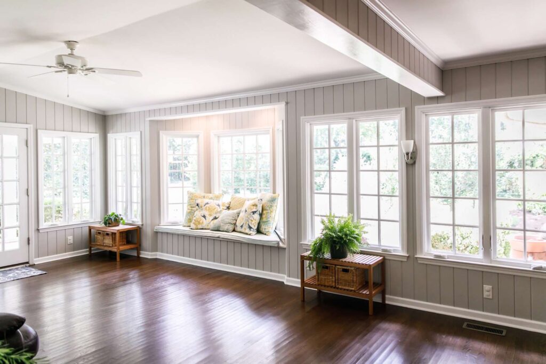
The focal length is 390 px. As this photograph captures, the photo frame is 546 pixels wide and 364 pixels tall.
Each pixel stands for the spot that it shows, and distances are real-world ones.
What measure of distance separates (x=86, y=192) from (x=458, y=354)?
624 centimetres

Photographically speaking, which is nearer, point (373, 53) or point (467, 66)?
point (373, 53)

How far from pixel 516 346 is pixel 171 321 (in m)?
3.01

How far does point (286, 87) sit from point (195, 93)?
1414mm

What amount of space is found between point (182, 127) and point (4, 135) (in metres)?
2.58

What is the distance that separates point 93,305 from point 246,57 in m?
3.13

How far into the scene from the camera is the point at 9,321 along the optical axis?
2.06m

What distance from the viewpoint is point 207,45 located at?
390cm

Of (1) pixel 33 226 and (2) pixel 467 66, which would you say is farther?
(1) pixel 33 226

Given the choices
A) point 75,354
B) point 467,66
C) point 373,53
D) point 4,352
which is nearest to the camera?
point 4,352

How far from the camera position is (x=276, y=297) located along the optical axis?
4.47 metres

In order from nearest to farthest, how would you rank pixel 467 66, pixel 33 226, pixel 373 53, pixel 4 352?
pixel 4 352 < pixel 373 53 < pixel 467 66 < pixel 33 226

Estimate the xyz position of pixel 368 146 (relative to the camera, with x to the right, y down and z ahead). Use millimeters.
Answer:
(1064, -393, 4383)

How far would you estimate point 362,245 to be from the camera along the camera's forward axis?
4.34 meters

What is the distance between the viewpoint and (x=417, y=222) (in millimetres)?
4043

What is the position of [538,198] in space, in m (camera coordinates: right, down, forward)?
(2.40, 0.15, 3.54)

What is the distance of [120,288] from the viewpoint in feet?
16.0

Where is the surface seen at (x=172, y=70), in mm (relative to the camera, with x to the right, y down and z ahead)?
(-1199, -1335, 4676)

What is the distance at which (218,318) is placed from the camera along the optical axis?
3857 millimetres

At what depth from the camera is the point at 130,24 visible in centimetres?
356

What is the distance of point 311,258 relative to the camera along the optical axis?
4.22 meters

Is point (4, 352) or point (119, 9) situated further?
point (119, 9)

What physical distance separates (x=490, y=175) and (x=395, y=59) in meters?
1.73
